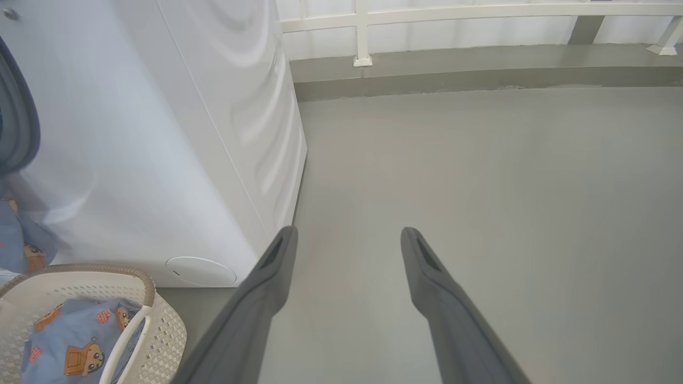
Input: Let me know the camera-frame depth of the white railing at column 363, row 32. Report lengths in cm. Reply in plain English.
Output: I'd say 94.3 cm.
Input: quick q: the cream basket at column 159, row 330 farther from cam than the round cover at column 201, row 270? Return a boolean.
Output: false
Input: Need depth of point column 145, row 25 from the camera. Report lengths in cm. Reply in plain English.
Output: It's 19.0 cm away.
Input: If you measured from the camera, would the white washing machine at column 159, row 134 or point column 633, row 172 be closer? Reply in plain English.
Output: The white washing machine at column 159, row 134 is the nearer one.
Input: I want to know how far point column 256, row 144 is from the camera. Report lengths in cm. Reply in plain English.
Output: Estimated at 39.7 cm.
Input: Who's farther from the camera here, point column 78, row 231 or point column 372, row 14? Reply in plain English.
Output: Point column 372, row 14 is further.
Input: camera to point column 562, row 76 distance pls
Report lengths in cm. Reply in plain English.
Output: Depth: 88.1 cm.
